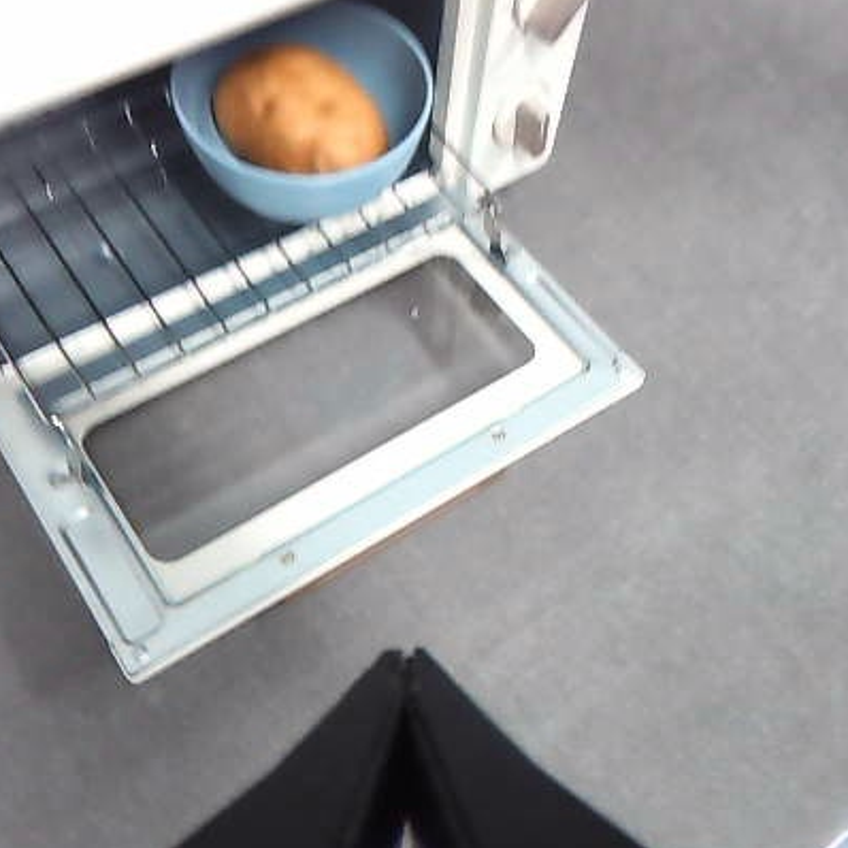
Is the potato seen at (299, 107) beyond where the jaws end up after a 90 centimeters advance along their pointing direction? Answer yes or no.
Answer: No.
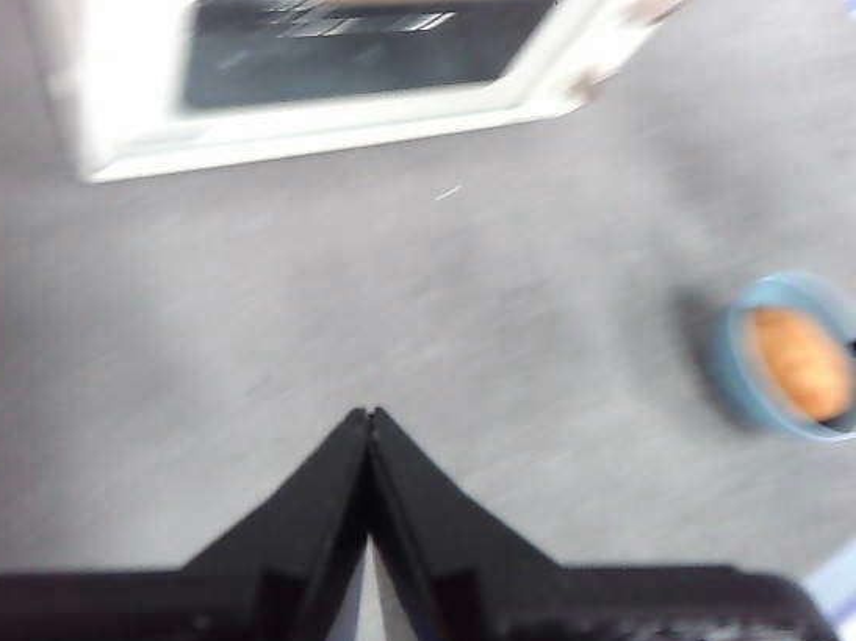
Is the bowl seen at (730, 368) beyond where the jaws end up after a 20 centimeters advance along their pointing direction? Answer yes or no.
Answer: Yes.
